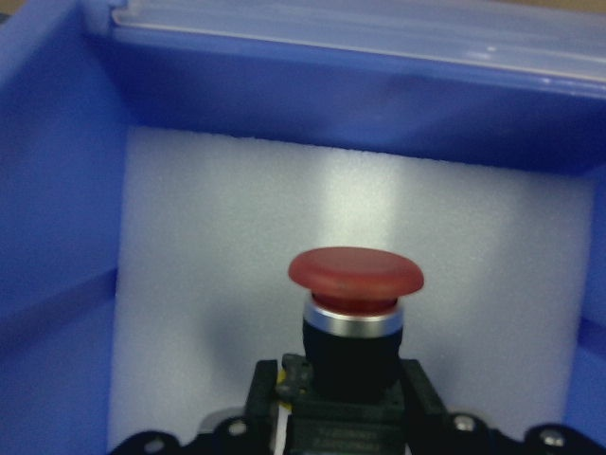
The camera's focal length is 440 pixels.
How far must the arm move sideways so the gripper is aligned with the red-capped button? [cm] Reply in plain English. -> That's 0.3 cm to the right.
